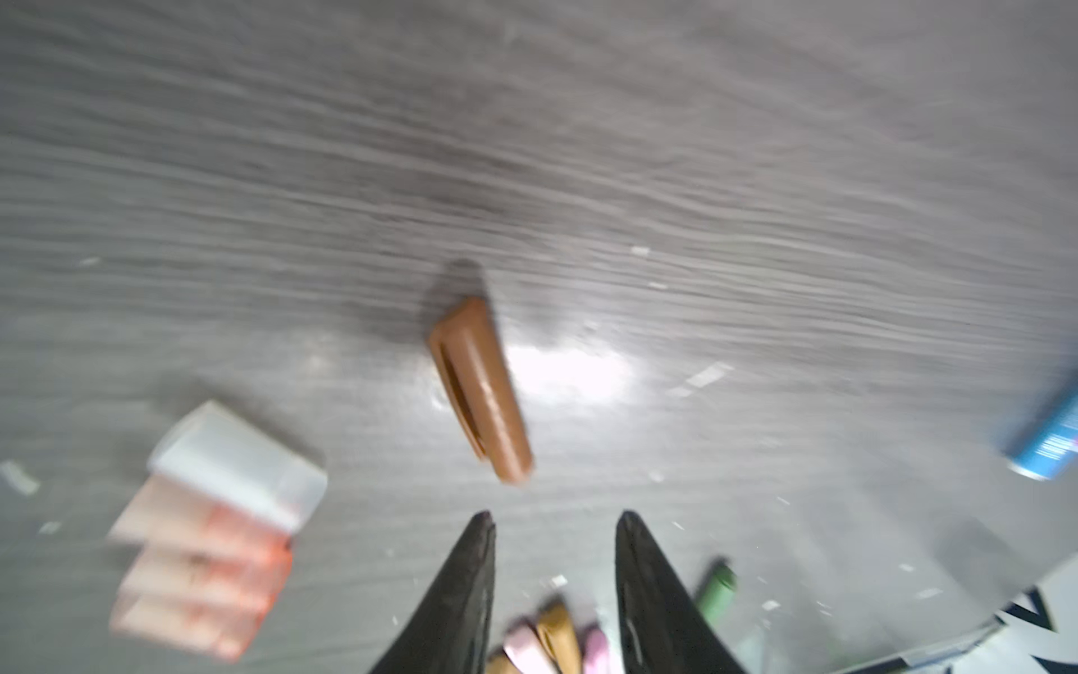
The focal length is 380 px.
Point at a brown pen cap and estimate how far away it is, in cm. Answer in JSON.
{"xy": [480, 389], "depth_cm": 9.8}
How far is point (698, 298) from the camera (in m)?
0.119
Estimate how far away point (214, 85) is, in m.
0.067
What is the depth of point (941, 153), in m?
0.116
